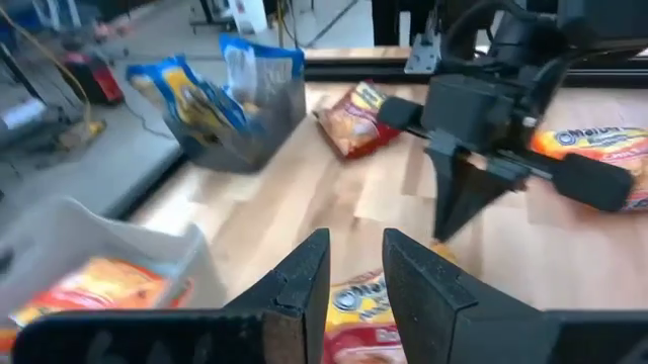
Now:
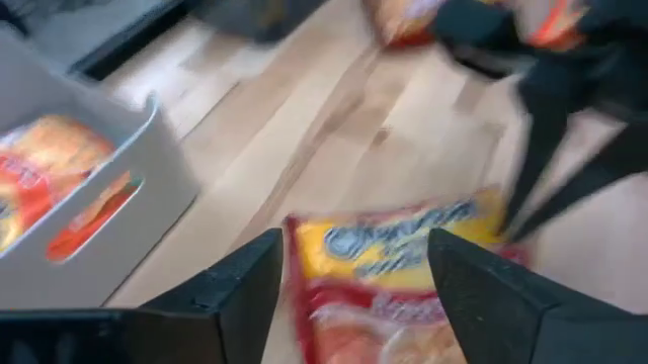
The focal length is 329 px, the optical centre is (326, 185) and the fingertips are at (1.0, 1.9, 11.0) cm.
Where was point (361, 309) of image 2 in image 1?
[369, 342]
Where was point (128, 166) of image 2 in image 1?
[187, 277]
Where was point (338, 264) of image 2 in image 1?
[348, 314]
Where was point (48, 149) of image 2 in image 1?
[103, 281]
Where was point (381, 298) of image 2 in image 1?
[381, 330]
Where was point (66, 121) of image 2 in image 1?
[108, 259]
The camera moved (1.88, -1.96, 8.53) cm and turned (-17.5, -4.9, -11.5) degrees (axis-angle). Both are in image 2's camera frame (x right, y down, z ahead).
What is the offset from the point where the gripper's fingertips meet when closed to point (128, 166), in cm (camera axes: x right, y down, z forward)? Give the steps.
Same point in image 1: (187, 277)
Lens distortion: small
Corrected for the turn = (187, 277) rotated by (17.5, 4.9, 11.5) degrees = (217, 149)
Disparity in x = 217 - 128 = 89 px
Pixels from centre = 217 - 326 = -109 px
Depth = (focal length × move right - pixels from centre × move ahead) / disparity = (329 × 1.88 - (-109) × 8.53) / 89 = (618.52 - (-929.77)) / 89 = 1548.29 / 89 = 17.4 cm
Right of the camera = (x - centre x) × depth / focal length = (128 - 326) × 17.4 / 329 = -10.5 cm
Down from the camera = (y - centre y) × depth / focal length = (166 - 185) × 17.4 / 329 = -1.0 cm
From the fingertips = (right, down, depth) - fingertips = (-10.5, -1.0, 17.4) - (1.0, 1.9, 11.0) = (-11.5, -2.9, 6.4) cm
Between the fingers? no
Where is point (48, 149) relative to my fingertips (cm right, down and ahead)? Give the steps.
Same point in image 1: (103, 281)
Lens distortion: small
Corrected for the turn = (103, 281) rotated by (17.5, 4.9, 11.5) degrees = (142, 136)
Disparity in x = 142 - 48 = 94 px
Pixels from centre = 142 - 326 = -184 px
Depth = (focal length × move right - pixels from centre × move ahead) / disparity = (329 × 1.88 - (-184) × 8.53) / 94 = (618.52 - (-1569.52)) / 94 = 2188.04 / 94 = 23.3 cm
Right of the camera ≈ -20.0 cm
Down from the camera ≈ -2.6 cm
From the fingertips = (right, down, depth) - fingertips = (-20.0, -2.6, 23.3) - (1.0, 1.9, 11.0) = (-21.0, -4.5, 12.3) cm
Between the fingers? no
